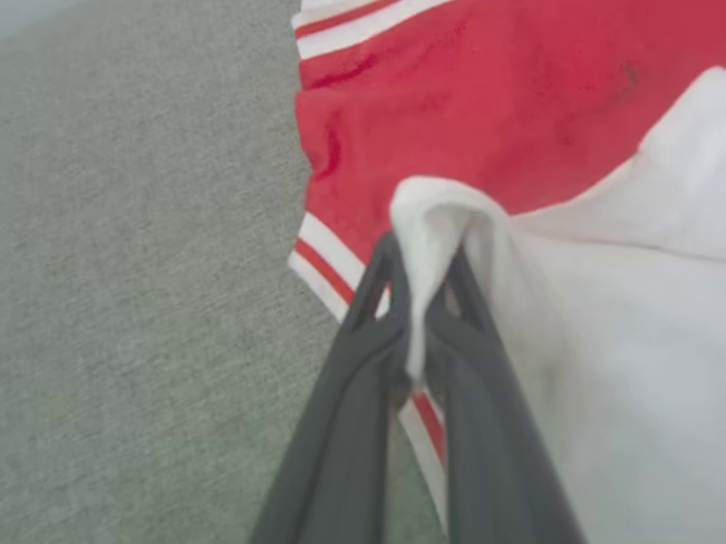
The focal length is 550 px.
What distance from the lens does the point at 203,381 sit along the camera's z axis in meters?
0.158

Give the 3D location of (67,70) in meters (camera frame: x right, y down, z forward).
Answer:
(-0.127, -0.087, 0.245)

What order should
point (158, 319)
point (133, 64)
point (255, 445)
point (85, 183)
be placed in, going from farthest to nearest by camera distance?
point (133, 64) > point (85, 183) > point (158, 319) > point (255, 445)

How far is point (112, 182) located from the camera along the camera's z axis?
201 mm

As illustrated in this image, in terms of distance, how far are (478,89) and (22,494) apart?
171 millimetres

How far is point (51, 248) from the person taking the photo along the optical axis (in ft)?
0.641

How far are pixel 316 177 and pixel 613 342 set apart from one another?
0.323 feet

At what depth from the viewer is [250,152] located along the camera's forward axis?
0.189m

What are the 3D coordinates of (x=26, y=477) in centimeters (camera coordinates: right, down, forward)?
(-8.8, 5.4, 16.3)

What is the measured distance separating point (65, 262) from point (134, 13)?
13.1cm

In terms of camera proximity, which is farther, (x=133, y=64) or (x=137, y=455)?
(x=133, y=64)

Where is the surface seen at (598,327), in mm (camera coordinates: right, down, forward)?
(57, 14, 128)

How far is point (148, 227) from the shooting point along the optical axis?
187mm

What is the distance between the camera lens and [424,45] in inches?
7.11

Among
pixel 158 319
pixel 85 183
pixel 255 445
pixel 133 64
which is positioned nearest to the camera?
pixel 255 445

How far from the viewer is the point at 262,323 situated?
161mm

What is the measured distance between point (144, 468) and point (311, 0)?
16.9 centimetres

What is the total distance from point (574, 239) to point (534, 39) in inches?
2.97

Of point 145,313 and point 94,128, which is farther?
point 94,128

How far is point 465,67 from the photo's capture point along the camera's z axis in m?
0.172

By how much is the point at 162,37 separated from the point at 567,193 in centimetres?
18.5

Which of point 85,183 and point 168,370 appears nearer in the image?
point 168,370

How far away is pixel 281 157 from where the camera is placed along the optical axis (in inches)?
7.24
